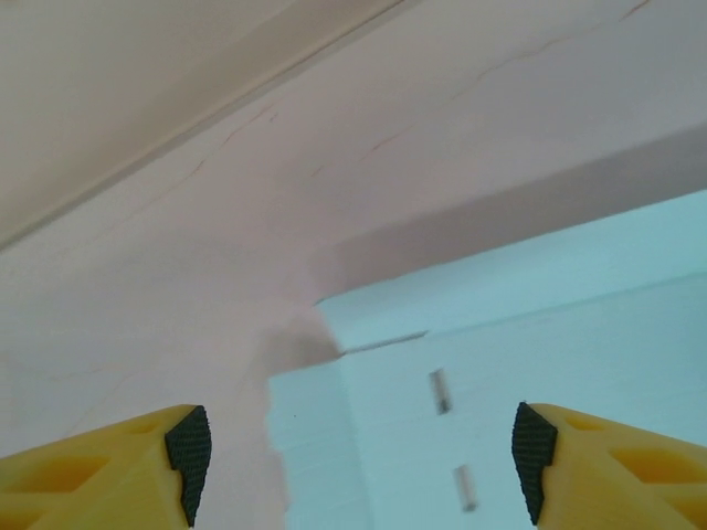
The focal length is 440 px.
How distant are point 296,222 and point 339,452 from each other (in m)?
0.129

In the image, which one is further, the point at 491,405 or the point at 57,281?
the point at 57,281

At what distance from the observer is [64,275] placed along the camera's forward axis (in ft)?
1.068

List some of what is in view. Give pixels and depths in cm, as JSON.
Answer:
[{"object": "sheet", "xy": [530, 353], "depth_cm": 20.1}]

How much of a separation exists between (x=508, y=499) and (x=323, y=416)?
0.098 m

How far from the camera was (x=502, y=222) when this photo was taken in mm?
214

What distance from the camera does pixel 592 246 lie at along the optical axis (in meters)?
0.196

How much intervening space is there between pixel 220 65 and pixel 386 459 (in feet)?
0.818

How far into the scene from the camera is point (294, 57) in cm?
27.3

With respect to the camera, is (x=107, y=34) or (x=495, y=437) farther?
(x=107, y=34)

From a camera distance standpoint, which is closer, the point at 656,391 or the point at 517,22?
the point at 656,391

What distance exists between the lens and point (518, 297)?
0.206m

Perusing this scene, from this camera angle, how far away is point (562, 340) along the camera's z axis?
7.73 inches

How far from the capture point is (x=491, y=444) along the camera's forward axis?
0.201 m

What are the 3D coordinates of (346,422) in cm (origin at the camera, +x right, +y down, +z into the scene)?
(-0.4, 8.3, 22.8)

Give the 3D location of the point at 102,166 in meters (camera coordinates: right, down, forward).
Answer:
(-0.186, -0.073, 0.319)

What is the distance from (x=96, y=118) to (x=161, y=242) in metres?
0.089

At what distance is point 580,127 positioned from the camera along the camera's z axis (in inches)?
8.12
